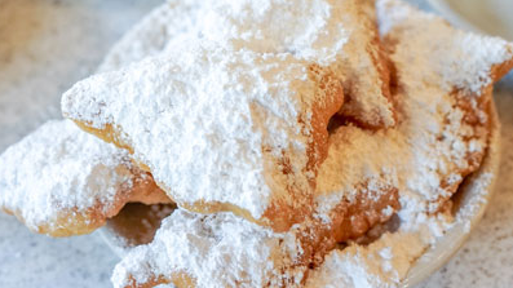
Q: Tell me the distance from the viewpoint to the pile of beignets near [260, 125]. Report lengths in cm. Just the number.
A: 45
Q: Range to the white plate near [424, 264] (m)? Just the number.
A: 0.47
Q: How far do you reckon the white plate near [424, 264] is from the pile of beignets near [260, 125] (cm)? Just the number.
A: 7
